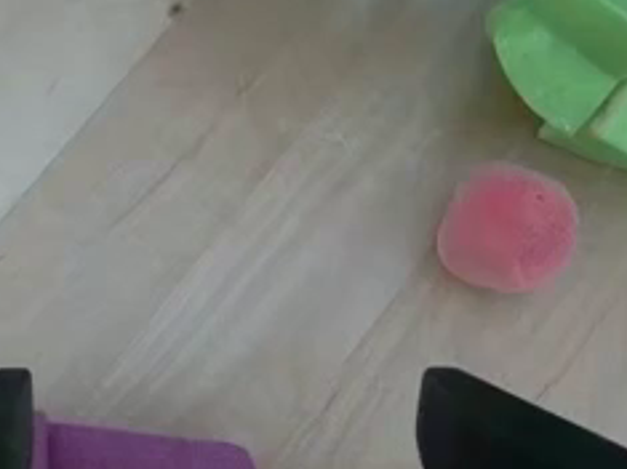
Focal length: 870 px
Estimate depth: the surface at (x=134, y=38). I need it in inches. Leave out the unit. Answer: 9.3
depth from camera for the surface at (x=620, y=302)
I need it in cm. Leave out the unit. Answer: 24.7
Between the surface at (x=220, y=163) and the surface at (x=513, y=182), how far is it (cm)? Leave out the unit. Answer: 7.4
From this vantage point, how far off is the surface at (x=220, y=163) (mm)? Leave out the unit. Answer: 233
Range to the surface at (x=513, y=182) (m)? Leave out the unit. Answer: 0.226
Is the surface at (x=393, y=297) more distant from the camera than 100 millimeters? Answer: yes
